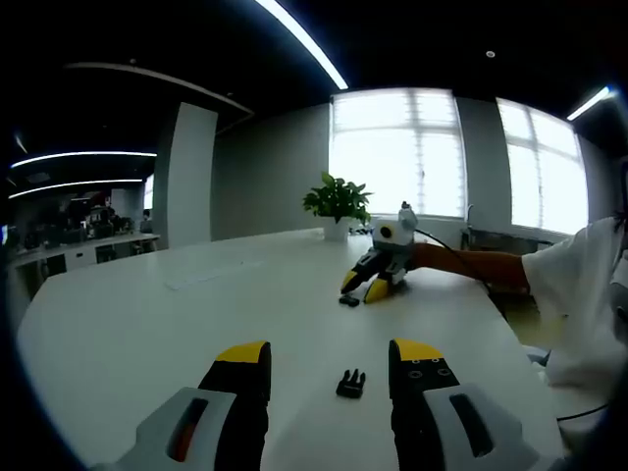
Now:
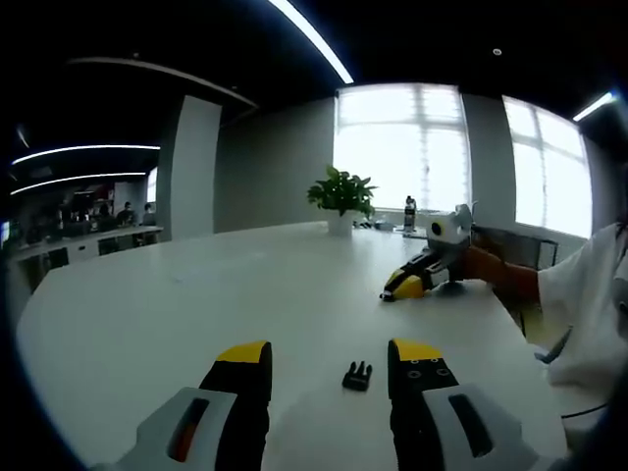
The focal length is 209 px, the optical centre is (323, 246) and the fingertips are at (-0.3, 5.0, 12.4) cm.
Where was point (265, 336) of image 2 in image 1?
[263, 336]
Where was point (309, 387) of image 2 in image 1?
[305, 393]
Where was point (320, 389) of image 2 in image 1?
[316, 394]
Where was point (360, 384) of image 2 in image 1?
[354, 391]
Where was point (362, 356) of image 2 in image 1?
[356, 362]
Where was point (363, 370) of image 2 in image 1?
[357, 378]
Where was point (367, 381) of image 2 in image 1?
[361, 388]
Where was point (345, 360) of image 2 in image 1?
[339, 367]
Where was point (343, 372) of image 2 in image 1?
[338, 380]
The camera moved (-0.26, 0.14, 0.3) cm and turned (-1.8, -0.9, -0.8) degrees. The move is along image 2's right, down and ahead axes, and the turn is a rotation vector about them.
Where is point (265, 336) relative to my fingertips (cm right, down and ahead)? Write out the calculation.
In image 1: (263, 336)
Lens distortion: small
Without the rotation = (263, 336) rotated by (1.8, 0.9, 0.8) degrees = (266, 327)
Parallax in y = 327 - 336 = -9 px, too small to triangulate
Estimated depth: about 20.3 cm
Right of the camera: about -6.2 cm
Down from the camera: about 9.5 cm
From the fingertips = (right, down, depth) - fingertips = (-6.2, 9.5, 20.3) - (-0.3, 5.0, 12.4) = (-5.9, 4.5, 7.9) cm
Would the fingertips close on that exact spot? no
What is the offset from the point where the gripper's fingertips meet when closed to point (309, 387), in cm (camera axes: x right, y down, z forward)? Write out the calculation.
In image 1: (305, 393)
Lens distortion: too large to triangulate
Estimated depth: about 13.5 cm
Right of the camera: about -1.1 cm
Down from the camera: about 10.9 cm
From the fingertips = (right, down, depth) - fingertips = (-1.1, 10.9, 13.5) - (-0.3, 5.0, 12.4) = (-0.8, 5.9, 1.1) cm
Would the fingertips close on that exact spot? no
